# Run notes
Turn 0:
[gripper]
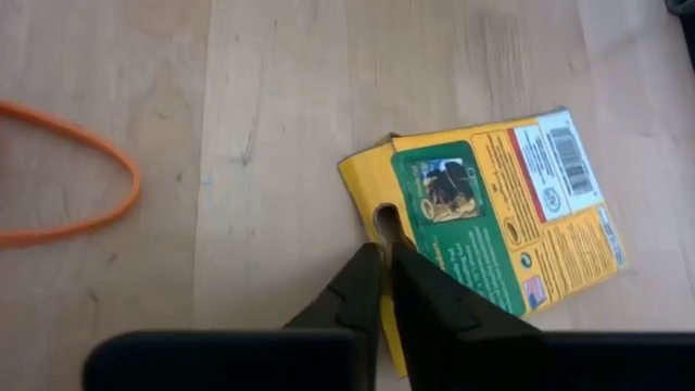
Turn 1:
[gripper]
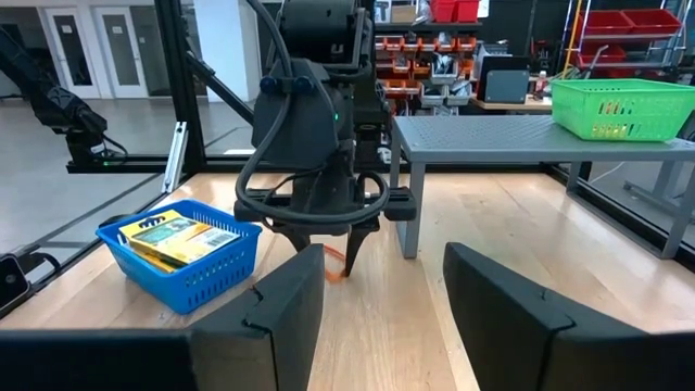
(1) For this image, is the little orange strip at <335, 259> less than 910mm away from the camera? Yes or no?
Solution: Yes
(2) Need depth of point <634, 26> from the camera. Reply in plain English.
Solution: The camera is 3007mm from point <634, 26>.
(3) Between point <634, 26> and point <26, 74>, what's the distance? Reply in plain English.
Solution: Around 4071mm, point to point.
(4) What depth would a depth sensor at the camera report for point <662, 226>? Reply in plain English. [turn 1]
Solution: Somewhere near 447mm.
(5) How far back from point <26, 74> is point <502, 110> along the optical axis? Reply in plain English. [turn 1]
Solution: By about 1379mm.
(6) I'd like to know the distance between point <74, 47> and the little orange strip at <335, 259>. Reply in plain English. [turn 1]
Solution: About 5226mm, straight-line.
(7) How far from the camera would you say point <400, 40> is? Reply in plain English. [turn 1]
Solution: Roughly 2099mm from the viewpoint.
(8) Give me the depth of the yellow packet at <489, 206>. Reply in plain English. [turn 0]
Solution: It's 123mm away.
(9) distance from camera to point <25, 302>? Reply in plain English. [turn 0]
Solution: 74mm, roughly.
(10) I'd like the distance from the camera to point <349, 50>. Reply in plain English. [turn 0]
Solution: It's roughly 121mm from the lens.
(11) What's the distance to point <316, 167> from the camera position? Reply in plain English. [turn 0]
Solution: About 108mm.
